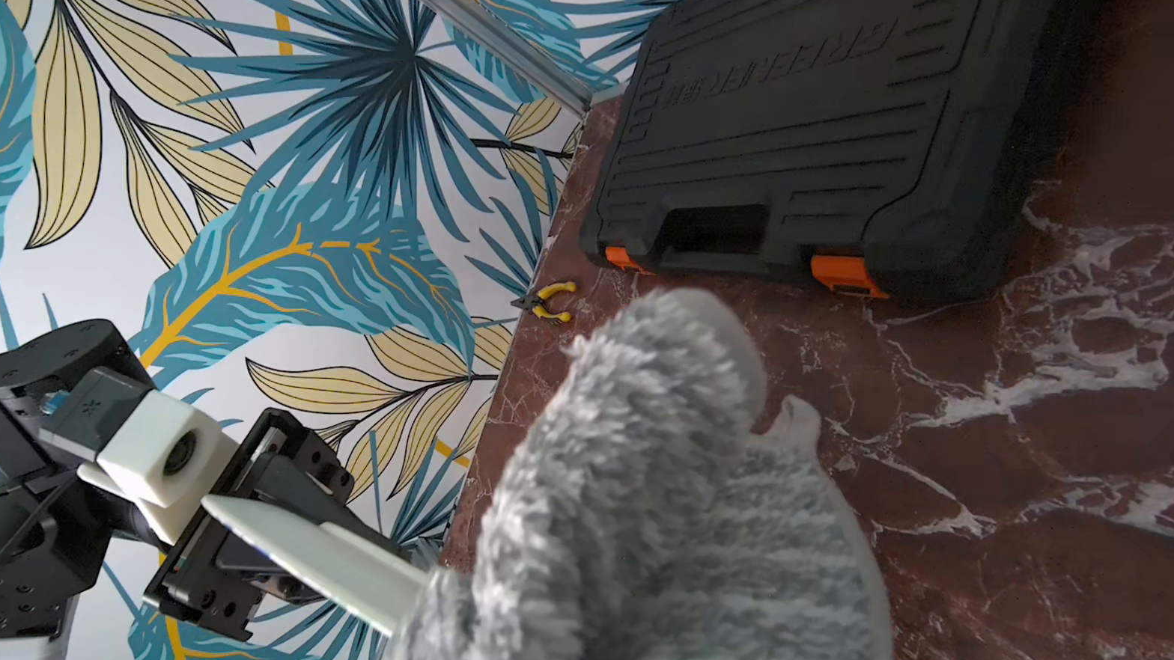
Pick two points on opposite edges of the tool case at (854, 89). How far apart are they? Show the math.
True span ≈ 36.2 cm
Endpoints: (637, 65), (1054, 112)
Apparent span = sqrt((1054 - 637)^2 + (112 - 65)^2) = 420 px
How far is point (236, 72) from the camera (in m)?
0.607
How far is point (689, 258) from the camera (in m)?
0.473
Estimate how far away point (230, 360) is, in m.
0.661
